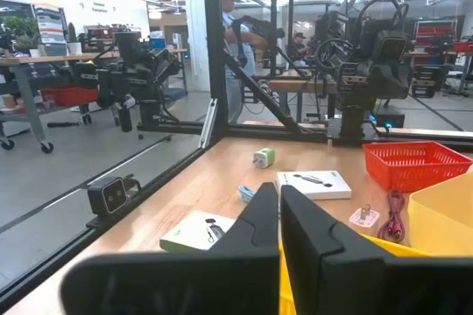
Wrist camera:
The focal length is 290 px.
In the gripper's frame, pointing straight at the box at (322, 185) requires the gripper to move down.
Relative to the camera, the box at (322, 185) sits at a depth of 49.8 centimetres.
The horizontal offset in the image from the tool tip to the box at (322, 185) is 10.2 centimetres right.
